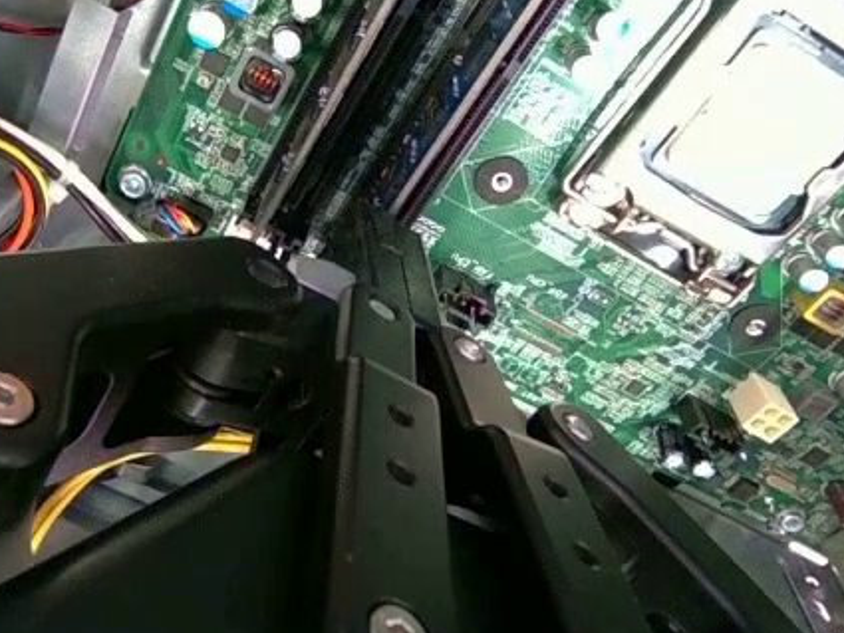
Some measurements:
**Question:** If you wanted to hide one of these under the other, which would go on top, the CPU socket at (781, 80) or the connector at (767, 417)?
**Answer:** the CPU socket

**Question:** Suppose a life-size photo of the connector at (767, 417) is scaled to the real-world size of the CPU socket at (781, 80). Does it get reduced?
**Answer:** no

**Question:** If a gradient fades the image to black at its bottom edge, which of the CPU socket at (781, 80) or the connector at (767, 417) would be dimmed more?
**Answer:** the connector

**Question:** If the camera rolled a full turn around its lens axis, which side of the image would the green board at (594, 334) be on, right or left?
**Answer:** right

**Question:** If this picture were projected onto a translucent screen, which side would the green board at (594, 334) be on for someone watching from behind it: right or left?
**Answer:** left

